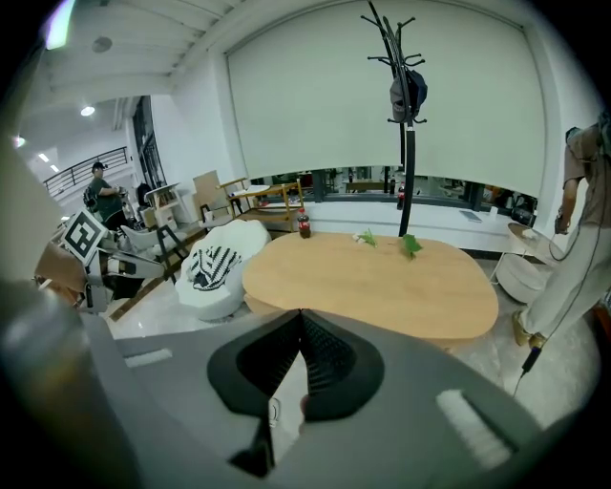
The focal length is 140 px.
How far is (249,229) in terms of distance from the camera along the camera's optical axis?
3.700ft

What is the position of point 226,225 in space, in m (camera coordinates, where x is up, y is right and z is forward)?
(0.102, -0.730, 1.285)

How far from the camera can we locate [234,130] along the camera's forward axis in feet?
4.62

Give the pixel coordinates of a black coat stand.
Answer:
[405,162]

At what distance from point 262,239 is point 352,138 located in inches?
44.38

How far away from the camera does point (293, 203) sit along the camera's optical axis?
1656 mm

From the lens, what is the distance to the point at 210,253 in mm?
924

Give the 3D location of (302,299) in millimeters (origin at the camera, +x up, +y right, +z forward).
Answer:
(-192, -3, 420)

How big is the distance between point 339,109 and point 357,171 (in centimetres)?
140.3

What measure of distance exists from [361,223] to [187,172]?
271.6 cm

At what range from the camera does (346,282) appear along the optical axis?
0.45m

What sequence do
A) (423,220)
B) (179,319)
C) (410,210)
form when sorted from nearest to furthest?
(179,319) → (423,220) → (410,210)

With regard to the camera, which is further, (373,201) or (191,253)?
(373,201)

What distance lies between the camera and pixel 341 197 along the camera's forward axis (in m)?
1.50

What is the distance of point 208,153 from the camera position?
154.0 cm

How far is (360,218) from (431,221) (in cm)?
61.9

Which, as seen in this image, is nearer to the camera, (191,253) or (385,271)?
(385,271)

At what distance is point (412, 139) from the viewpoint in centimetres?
56.3
